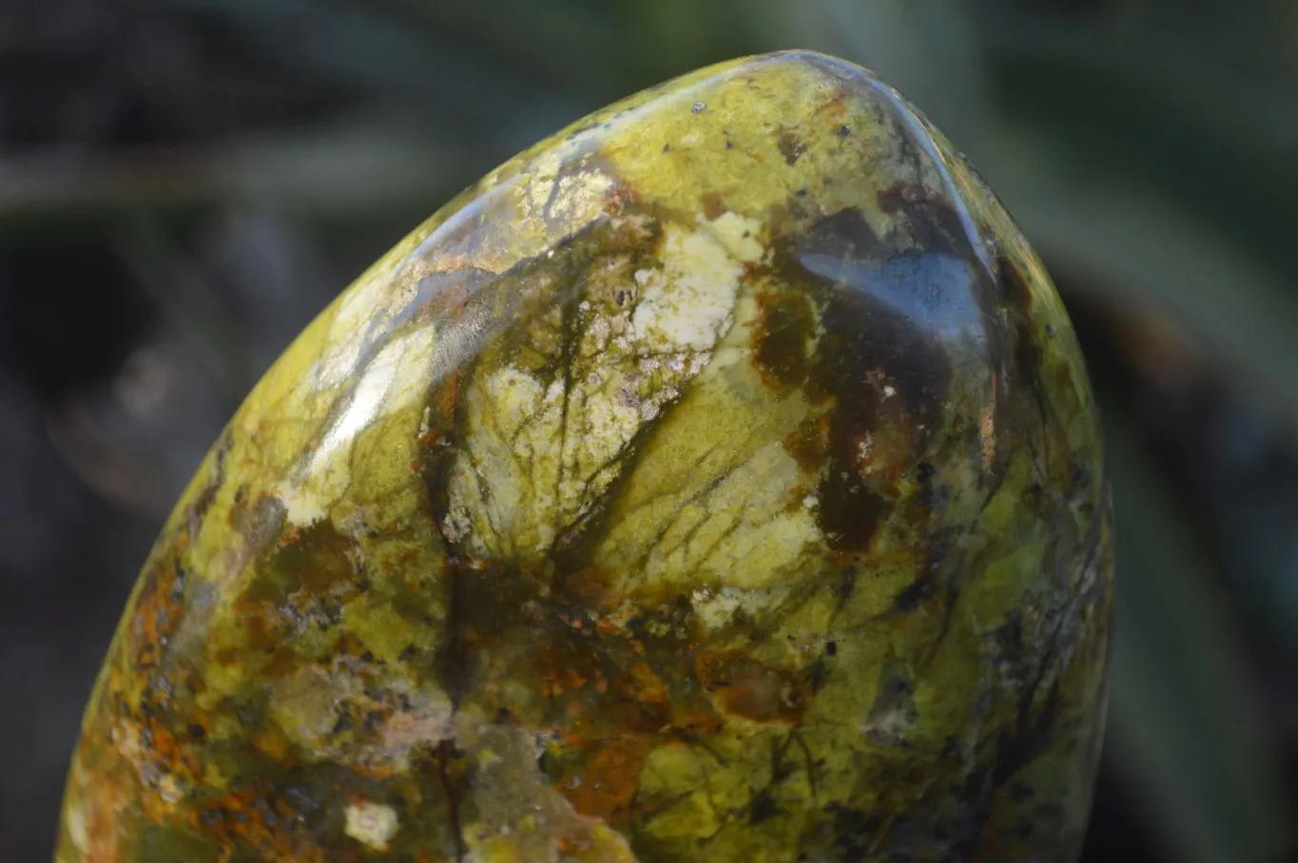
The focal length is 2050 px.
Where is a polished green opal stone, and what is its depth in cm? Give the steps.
Position in the image: (641, 521)
Opposite edges: (73, 762), (1077, 365)
Span in pixels = √((1077 − 73)² + (762 − 365)²) = 1080 px
Actual span ≈ 7.6 cm
Distance from the camera = focal length × actual span / span in pixels = 2050 × 7.6 / 1080 = 14.4 cm
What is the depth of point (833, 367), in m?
0.140
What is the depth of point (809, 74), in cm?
14.9
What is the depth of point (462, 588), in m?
0.144
